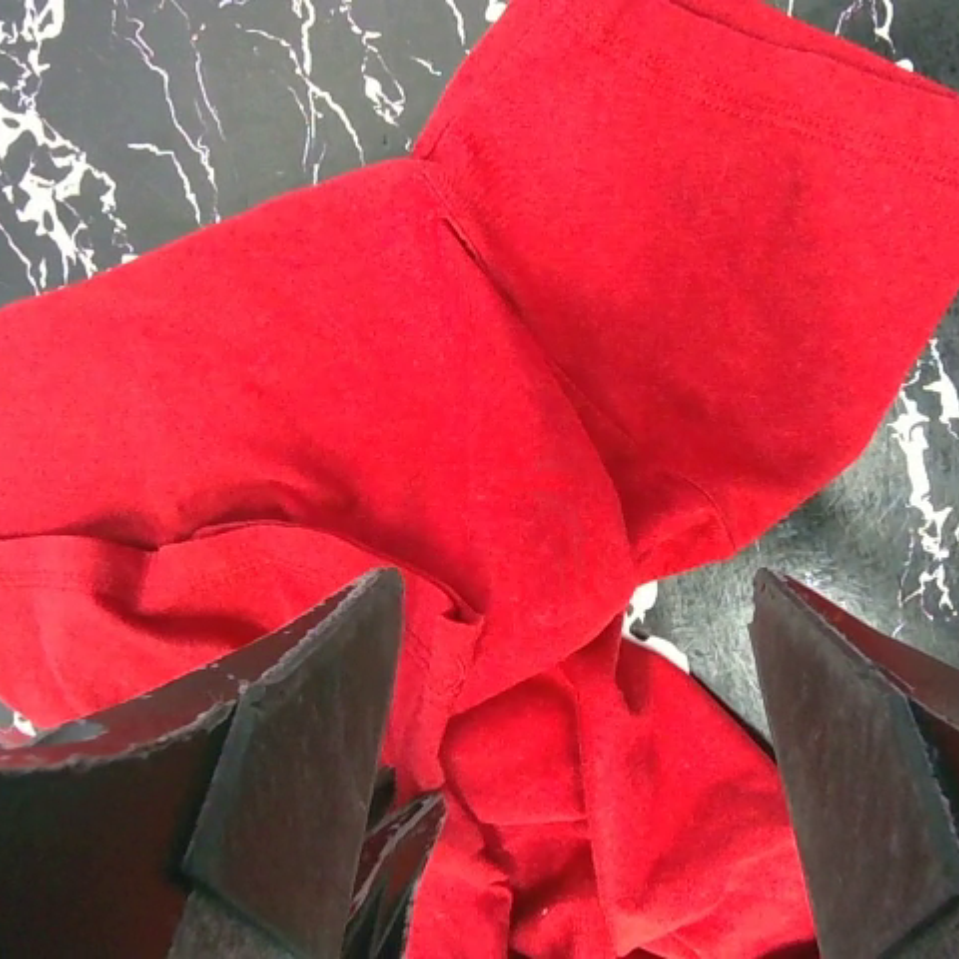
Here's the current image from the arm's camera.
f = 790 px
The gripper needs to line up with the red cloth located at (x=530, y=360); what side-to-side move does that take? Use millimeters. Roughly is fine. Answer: Left: 16 millimetres
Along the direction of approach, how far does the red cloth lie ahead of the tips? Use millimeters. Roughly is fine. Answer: 138 millimetres
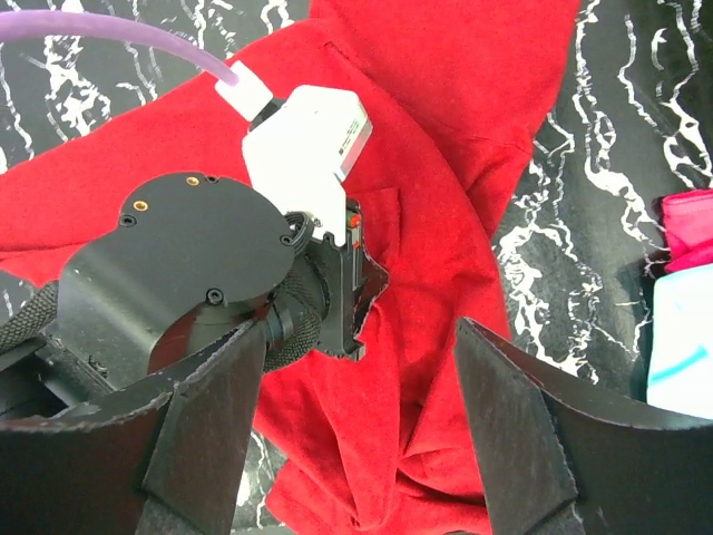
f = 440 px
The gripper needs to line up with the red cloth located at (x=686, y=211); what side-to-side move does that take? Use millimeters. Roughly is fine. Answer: Right: 232 millimetres
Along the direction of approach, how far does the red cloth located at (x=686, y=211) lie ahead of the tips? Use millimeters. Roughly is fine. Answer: 146 millimetres
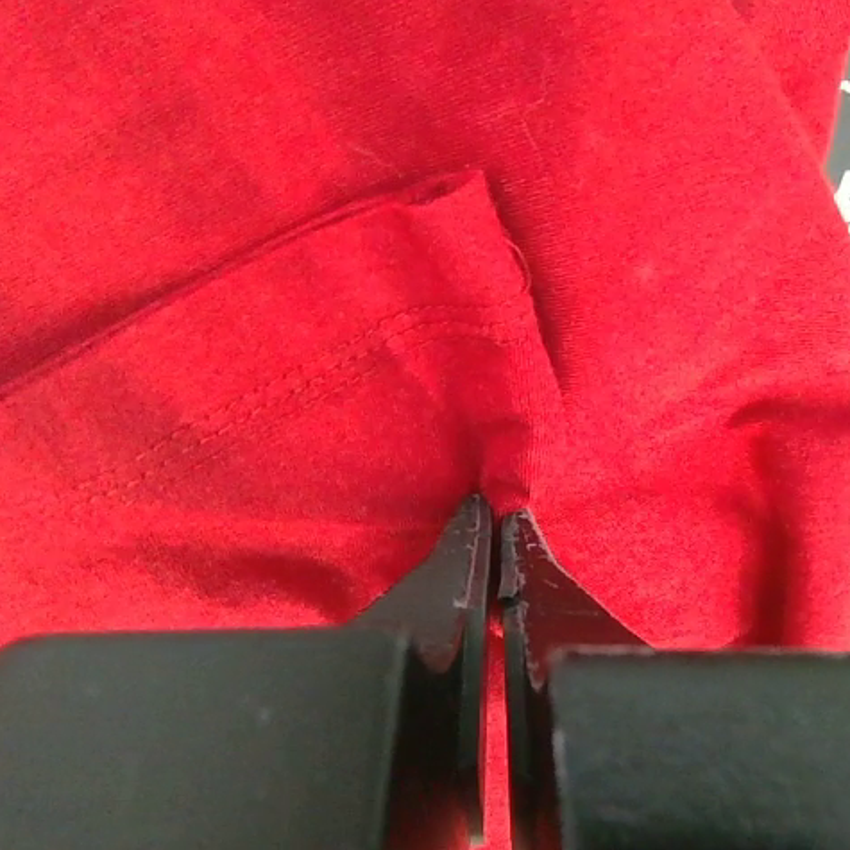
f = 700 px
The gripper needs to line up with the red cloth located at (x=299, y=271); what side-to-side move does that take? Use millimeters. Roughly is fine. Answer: Left: 32 millimetres
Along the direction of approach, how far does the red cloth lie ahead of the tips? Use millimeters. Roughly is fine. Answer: 11 millimetres
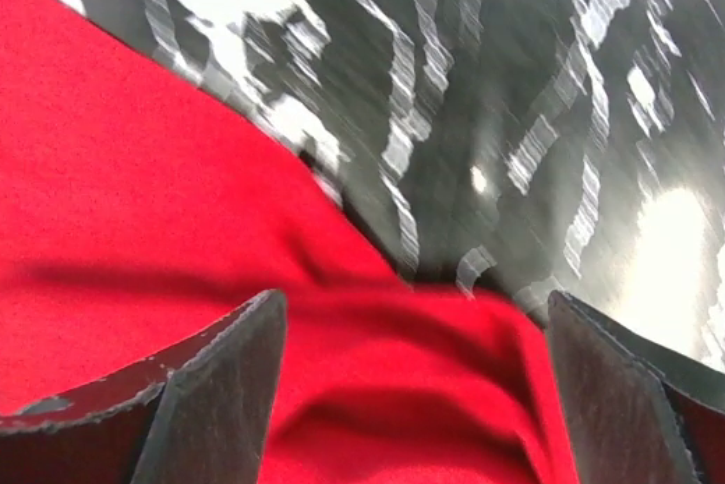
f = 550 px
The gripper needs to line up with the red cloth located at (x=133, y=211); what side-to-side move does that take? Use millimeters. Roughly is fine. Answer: Left: 114 millimetres
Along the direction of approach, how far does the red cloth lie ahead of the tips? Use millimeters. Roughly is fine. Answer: 67 millimetres
